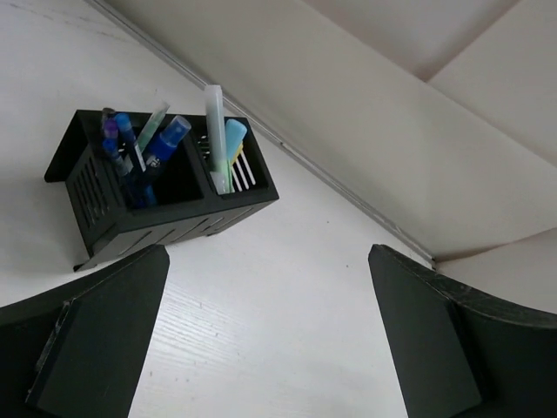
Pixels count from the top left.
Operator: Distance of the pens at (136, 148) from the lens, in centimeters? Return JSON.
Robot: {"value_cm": 28.7}
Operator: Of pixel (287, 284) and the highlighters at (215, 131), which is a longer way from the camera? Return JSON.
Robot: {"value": "pixel (287, 284)"}
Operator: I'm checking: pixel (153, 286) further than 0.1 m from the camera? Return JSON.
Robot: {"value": true}
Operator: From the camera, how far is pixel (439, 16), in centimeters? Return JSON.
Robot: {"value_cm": 46.6}
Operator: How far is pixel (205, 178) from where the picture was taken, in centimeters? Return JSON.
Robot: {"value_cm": 32.9}
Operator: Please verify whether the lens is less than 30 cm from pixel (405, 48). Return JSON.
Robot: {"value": false}
